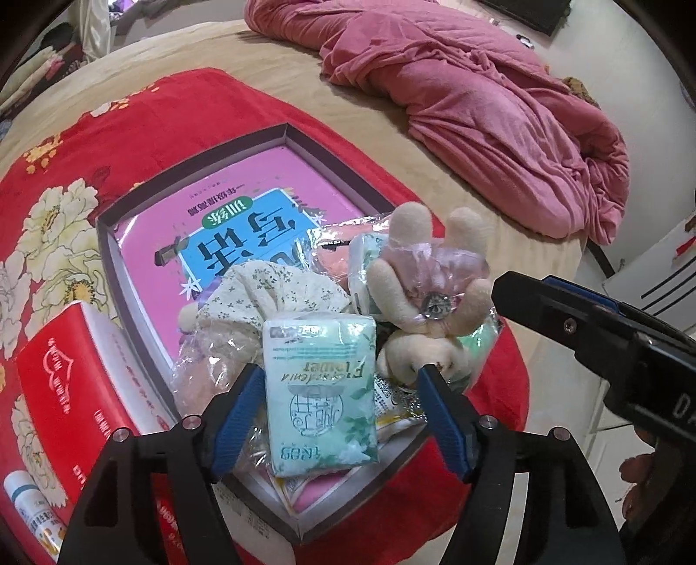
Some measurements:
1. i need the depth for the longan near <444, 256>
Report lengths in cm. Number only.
no longan in view
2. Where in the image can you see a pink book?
<244, 204>
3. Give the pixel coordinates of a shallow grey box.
<279, 131>
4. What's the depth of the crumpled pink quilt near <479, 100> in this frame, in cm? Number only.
25.9
